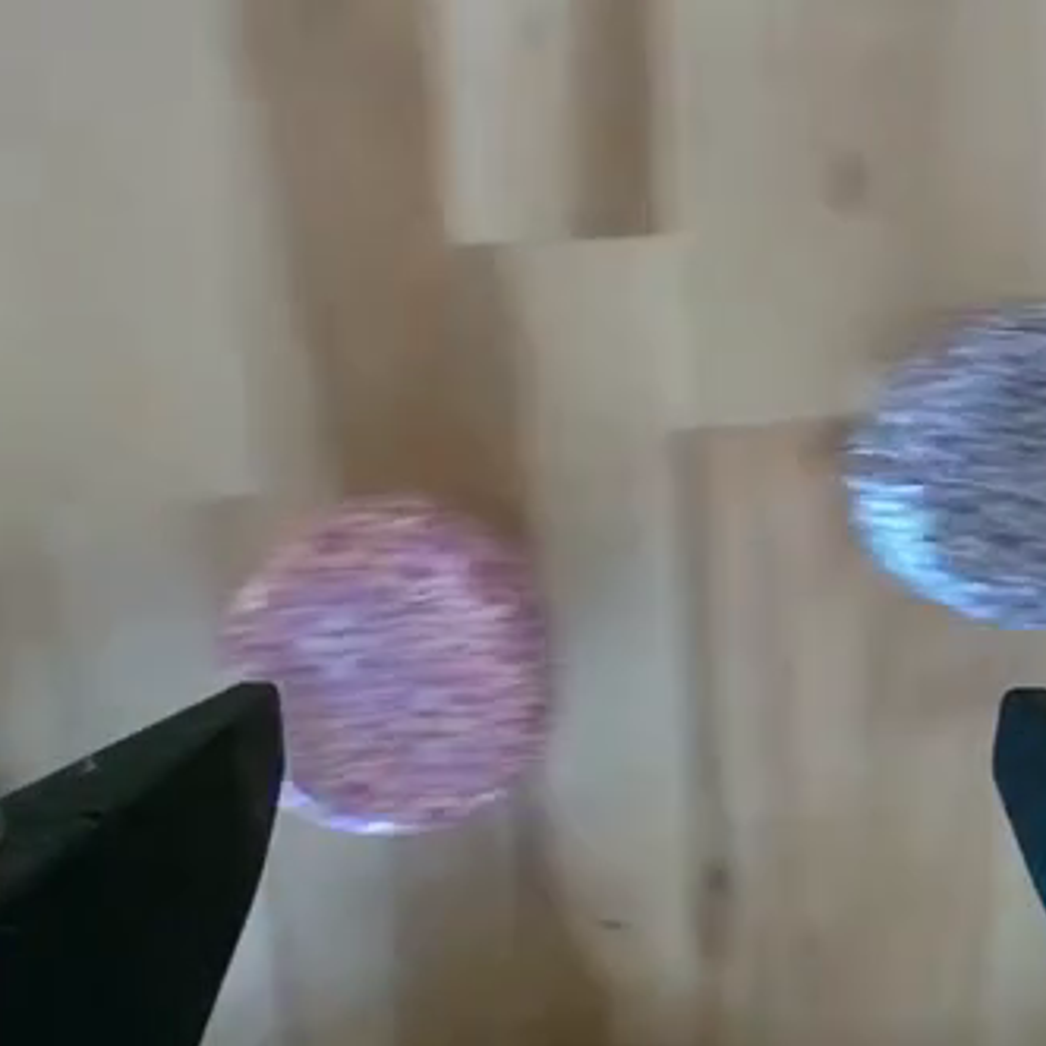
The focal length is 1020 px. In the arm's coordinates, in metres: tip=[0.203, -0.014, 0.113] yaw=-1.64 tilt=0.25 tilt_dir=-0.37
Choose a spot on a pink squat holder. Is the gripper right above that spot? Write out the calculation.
Pink squat holder: pixel (395, 656)
Going straight down, the gripper lands at: (559, 601)
Offset right in the picture: about -0.033 m
Offset up in the picture: about -0.004 m
Picture right, in the arm's axes = (cos(yaw), sin(yaw)) = (cos(-1.64), sin(-1.64)) = (-0.069, -0.998)
Picture up, in the arm's axes = (-sin(yaw), cos(yaw)) = (0.998, -0.069)
Move = offset right * picture right + offset up * picture up = -0.033 * (-0.069, -0.998) + (-0.004) * (0.998, -0.069) = (-0.002, 0.033) m
New position = tip + move = (0.203, -0.014) + (-0.002, 0.033) = (0.201, 0.019) m
Distance to move = sqrt((-0.002)^2 + 0.033^2) = 0.033 m
Lined up (within 0.02 m)? 0.033 >= 0.02, so no
